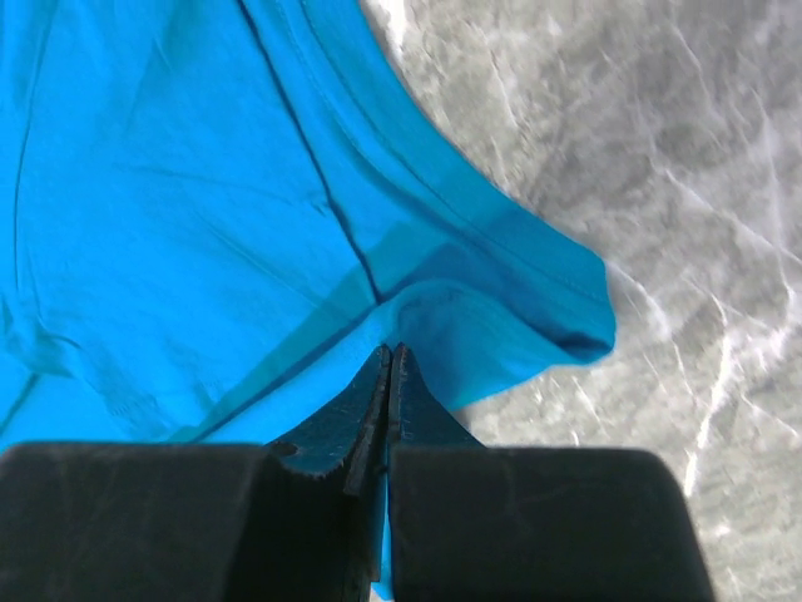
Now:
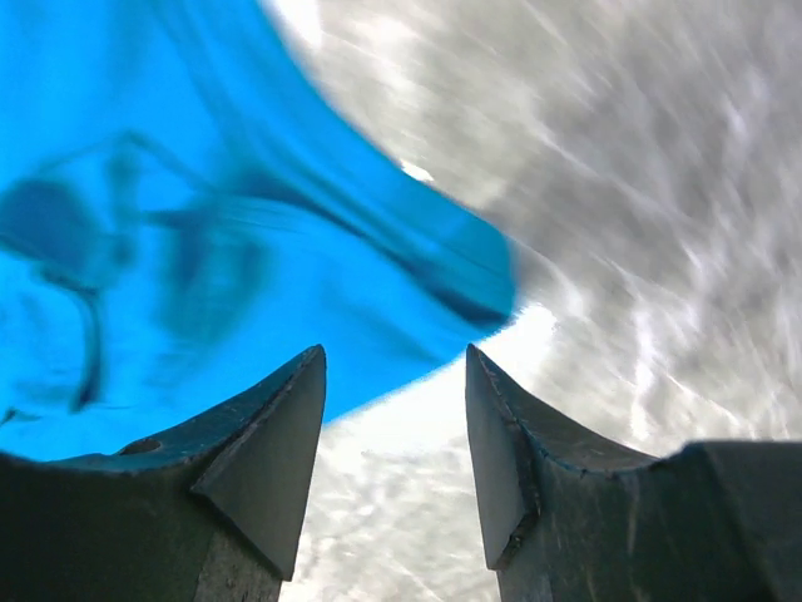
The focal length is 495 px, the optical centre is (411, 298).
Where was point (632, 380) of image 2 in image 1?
[707, 400]
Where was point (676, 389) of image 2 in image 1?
[747, 409]
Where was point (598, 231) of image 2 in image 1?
[703, 265]
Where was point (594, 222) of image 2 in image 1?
[701, 257]
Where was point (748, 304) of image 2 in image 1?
out of view
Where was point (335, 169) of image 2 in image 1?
[431, 188]
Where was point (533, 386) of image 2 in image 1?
[608, 402]
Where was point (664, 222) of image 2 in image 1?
[771, 261]
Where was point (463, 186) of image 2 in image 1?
[570, 213]
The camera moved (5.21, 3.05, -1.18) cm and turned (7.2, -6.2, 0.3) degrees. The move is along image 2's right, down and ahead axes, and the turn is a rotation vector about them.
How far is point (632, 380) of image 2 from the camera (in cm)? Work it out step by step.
Same point in image 1: (707, 400)
Lens distortion: small
Corrected for the turn = (707, 400) rotated by (-7.2, 6.2, -0.3) degrees = (799, 476)
Disparity in x = 799 - 632 = 167 px
Pixels from centre = 799 - 411 = 388 px
Depth = (focal length · move right - pixels from centre · move ahead) / disparity = (495 · 5.21 - 388 · (-1.18)) / 167 = (2578.95 - (-457.84)) / 167 = 3036.79 / 167 = 18.2 cm
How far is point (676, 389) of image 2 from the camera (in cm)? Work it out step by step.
Same point in image 1: (747, 409)
Lens distortion: small
Corrected for the turn = (747, 409) rotated by (-7.2, 6.2, -0.3) degrees = (849, 488)
Disparity in x = 849 - 676 = 173 px
Pixels from centre = 849 - 411 = 438 px
Depth = (focal length · move right - pixels from centre · move ahead) / disparity = (495 · 5.21 - 438 · (-1.18)) / 173 = (2578.95 - (-516.84)) / 173 = 3095.79 / 173 = 17.9 cm
